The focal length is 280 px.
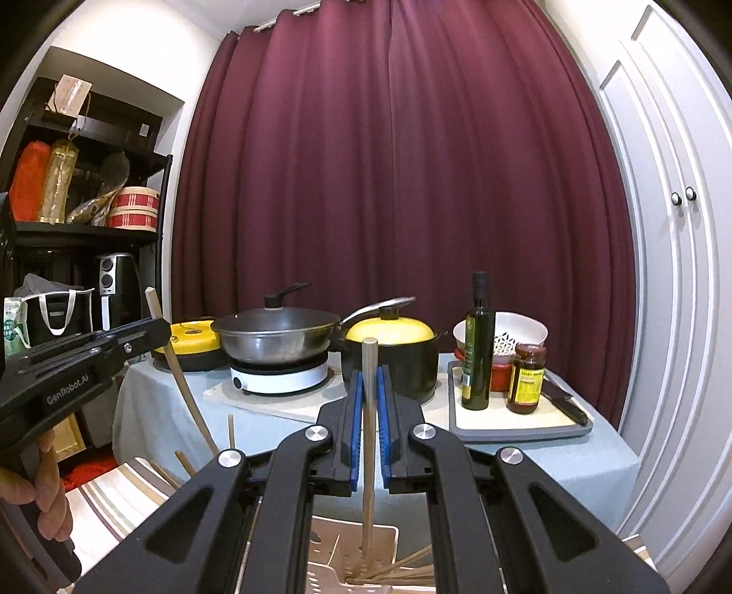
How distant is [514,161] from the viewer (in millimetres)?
733

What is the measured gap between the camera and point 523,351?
462mm

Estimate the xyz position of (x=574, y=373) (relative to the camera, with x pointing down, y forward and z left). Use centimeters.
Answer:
(20.8, 70.7, -65.8)

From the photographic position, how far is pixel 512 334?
2.249ft

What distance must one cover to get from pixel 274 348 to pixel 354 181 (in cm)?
65.7

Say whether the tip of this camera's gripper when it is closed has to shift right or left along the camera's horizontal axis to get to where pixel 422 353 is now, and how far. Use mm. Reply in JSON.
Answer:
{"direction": "right", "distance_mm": 104}

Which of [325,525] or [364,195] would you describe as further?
[364,195]

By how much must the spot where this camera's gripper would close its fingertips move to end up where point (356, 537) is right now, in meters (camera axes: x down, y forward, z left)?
(0.208, 0.097, 0.015)

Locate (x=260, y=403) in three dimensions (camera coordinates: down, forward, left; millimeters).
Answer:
(216, 577, 248)

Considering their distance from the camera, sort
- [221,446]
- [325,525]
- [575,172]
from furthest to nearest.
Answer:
[575,172] > [221,446] > [325,525]

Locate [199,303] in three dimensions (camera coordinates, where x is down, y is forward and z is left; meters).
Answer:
(-0.024, 1.076, 0.748)

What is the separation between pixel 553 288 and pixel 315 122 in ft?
3.45

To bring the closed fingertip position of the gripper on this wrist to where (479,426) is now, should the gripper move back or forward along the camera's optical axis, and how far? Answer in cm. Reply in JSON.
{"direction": "forward", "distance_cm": 31.2}

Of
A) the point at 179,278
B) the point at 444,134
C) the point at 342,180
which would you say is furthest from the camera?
the point at 179,278

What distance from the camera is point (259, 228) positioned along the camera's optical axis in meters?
1.00

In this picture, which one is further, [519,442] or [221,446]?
[221,446]

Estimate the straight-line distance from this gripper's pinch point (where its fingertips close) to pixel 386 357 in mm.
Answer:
418

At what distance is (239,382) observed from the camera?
57.0 centimetres

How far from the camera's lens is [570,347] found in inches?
29.32

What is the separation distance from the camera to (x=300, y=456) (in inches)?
2.58

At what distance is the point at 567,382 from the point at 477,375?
0.52 metres

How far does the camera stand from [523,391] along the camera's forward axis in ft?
1.49

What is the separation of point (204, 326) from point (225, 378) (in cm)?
24.8

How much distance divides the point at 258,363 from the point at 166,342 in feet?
1.49

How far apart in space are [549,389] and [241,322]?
2.390 ft

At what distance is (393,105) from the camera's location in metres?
0.80

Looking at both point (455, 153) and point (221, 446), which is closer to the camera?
point (221, 446)
